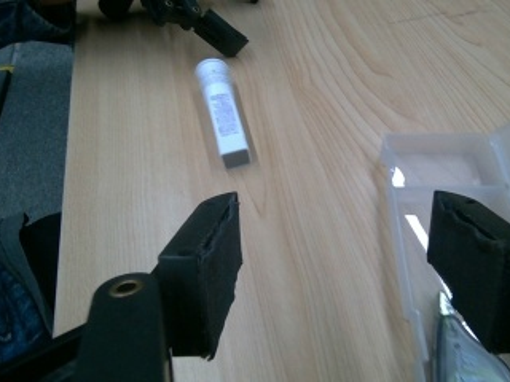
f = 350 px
How broad is the white tube at pixel column 223, row 113? I need it in inches.
Answer:
0.8
How far away does the white tube at pixel column 223, row 113 sit from the point where this was shot? I need it in inches.
Answer:
9.5
